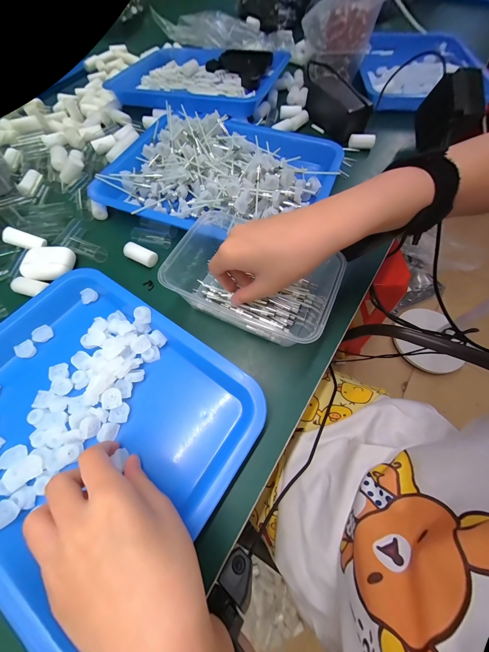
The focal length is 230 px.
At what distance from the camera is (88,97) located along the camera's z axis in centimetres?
48.2

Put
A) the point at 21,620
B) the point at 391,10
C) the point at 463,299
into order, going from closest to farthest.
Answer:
the point at 21,620
the point at 391,10
the point at 463,299

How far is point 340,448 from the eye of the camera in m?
0.38

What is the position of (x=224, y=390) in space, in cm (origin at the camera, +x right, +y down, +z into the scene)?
(-2.1, 6.7, 23.9)

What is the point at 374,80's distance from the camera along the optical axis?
49.3 cm

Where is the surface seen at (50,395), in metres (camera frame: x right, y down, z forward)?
(-0.194, 0.070, 0.232)

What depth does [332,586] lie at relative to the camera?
31.3cm

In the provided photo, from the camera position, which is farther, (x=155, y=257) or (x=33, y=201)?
(x=33, y=201)

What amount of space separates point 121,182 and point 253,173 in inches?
8.31

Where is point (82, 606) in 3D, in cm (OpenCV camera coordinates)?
(-8.6, 15.0, 12.5)

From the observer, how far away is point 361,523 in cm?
27.4

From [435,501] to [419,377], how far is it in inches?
38.03

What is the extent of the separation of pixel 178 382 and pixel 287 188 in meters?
0.28

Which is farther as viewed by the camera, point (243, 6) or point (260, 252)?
point (243, 6)

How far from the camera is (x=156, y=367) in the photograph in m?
0.25

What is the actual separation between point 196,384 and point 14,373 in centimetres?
19.7

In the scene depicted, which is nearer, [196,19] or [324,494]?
[324,494]

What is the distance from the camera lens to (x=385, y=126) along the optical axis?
0.50 m

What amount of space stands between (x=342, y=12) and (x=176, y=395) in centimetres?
72.7

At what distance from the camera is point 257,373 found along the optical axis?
0.827ft

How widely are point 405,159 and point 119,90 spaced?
0.57 metres

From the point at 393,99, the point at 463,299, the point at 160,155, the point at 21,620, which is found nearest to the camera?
the point at 21,620

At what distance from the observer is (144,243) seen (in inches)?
12.65
